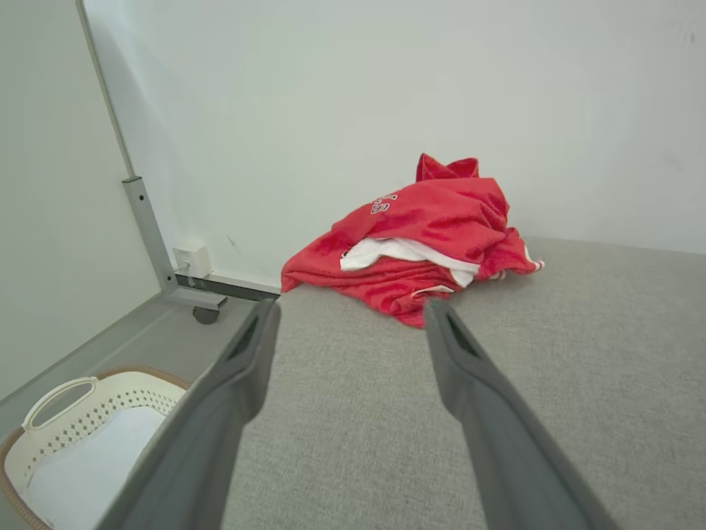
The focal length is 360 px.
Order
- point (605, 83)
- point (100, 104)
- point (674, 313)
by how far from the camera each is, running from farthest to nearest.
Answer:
point (100, 104) > point (605, 83) > point (674, 313)

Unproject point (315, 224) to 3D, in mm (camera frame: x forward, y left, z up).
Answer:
(870, 91, 98)

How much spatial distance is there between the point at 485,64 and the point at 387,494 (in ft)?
2.107

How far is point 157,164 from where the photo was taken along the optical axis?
3.260 ft

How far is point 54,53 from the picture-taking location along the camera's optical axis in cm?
72.3

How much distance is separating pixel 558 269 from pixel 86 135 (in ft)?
3.160

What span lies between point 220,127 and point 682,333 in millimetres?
902

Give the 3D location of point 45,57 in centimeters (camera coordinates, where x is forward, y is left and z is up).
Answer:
(70.7, 63.1, 42.8)

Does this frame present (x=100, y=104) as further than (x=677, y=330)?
Yes

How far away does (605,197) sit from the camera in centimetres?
61.2

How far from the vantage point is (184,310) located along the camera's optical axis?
1.074 m

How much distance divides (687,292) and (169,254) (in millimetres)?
1157

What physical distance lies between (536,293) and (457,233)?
0.102 meters

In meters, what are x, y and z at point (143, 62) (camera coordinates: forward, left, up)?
(0.865, 0.511, 0.495)

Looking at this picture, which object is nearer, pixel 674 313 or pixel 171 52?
pixel 674 313

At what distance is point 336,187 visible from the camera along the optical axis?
805mm

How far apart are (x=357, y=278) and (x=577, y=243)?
0.285m

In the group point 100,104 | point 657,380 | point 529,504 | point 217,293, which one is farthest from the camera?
point 217,293

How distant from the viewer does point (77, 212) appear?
783 millimetres

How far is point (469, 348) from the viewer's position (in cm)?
8.7

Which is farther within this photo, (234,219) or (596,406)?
(234,219)

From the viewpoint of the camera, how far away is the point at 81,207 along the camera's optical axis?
2.594 feet

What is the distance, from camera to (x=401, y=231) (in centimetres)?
35.5
